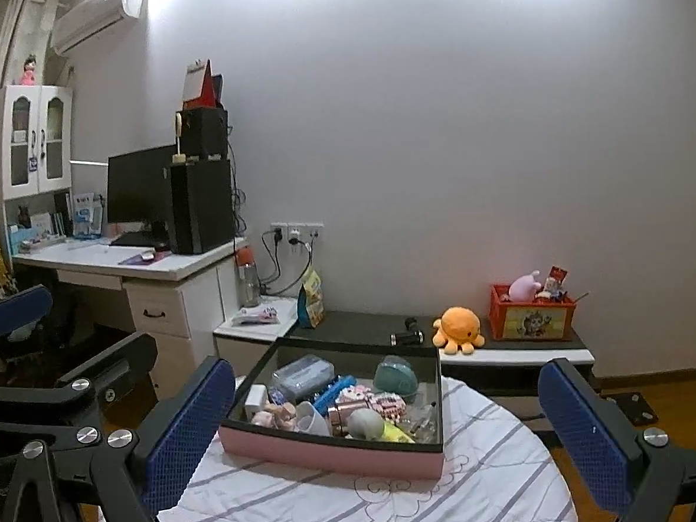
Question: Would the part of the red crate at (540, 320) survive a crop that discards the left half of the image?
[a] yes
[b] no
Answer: a

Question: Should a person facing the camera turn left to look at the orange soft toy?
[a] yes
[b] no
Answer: a

